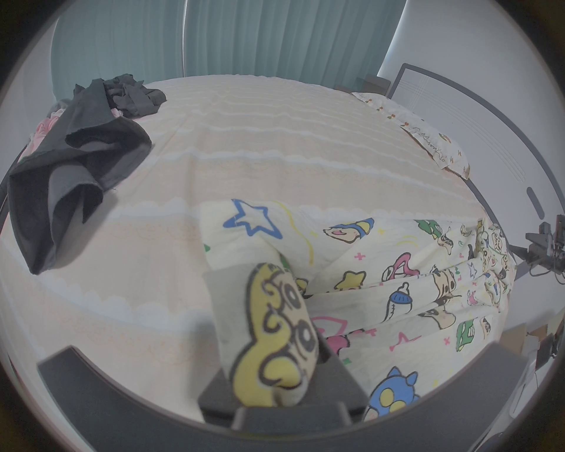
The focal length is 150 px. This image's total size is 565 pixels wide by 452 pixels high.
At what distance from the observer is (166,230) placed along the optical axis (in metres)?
0.096

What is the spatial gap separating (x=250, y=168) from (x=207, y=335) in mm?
142

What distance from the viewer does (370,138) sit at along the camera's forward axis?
0.284 m

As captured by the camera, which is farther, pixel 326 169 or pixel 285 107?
pixel 285 107

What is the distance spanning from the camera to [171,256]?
0.286 feet

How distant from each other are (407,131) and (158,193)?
84.0 centimetres

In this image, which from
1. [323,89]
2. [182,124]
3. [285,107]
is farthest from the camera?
[323,89]

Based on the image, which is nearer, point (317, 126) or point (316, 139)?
point (316, 139)

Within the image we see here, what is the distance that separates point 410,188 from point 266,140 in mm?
236

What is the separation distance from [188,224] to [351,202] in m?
0.148

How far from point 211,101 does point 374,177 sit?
380mm

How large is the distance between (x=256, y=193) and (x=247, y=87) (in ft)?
1.787

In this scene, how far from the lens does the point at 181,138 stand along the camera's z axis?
16.4cm

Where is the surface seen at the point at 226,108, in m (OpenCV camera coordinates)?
(-0.108, -0.232, 0.246)

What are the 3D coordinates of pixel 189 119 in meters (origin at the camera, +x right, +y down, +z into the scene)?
(-0.159, -0.185, 0.204)

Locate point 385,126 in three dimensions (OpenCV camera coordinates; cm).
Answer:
(39.3, -37.5, 44.0)

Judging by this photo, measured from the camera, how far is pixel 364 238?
12.4 cm

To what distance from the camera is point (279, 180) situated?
0.143 m

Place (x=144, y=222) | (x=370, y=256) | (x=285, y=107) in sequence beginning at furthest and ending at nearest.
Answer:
(x=285, y=107) → (x=370, y=256) → (x=144, y=222)

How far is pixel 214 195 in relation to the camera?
121 millimetres

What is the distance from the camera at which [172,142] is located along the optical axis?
15.8cm

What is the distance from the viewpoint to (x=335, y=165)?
17.9 cm

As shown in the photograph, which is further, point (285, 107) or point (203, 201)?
point (285, 107)
